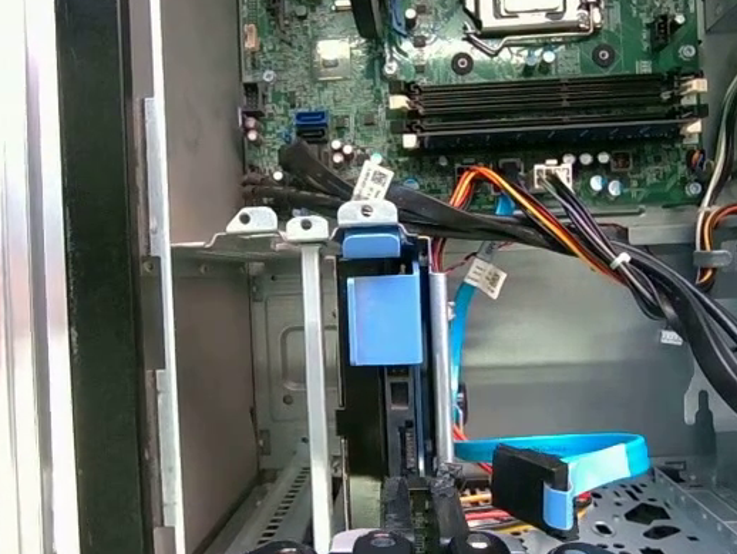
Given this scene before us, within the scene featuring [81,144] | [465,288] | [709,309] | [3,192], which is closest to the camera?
[81,144]

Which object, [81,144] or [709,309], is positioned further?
[709,309]

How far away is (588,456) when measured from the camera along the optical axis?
12.3 cm

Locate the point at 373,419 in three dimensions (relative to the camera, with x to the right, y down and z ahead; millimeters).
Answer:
(2, 43, 170)

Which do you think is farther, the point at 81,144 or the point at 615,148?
the point at 615,148

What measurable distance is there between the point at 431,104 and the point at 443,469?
0.192m

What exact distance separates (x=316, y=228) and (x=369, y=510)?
0.283 ft

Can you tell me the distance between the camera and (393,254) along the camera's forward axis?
16.2 centimetres

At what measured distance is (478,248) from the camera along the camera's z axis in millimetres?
262

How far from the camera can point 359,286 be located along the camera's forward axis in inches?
6.46

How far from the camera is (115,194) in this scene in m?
0.153

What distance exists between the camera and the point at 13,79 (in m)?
0.341

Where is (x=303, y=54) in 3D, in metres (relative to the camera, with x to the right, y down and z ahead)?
(-0.035, -0.121, 0.308)

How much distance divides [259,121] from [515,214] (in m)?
0.148

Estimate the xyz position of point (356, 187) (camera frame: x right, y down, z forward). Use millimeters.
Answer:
(-5, -38, 237)

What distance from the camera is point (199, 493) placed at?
0.722ft

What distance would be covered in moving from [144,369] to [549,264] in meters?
0.230

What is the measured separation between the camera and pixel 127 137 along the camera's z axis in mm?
154

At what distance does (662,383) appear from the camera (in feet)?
1.016

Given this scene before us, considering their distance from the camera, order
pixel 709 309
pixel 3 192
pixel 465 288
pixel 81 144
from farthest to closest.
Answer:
pixel 3 192, pixel 465 288, pixel 709 309, pixel 81 144

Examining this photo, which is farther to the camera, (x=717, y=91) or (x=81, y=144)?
(x=717, y=91)

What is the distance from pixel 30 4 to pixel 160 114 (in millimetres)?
258

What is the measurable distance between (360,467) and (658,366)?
217 mm
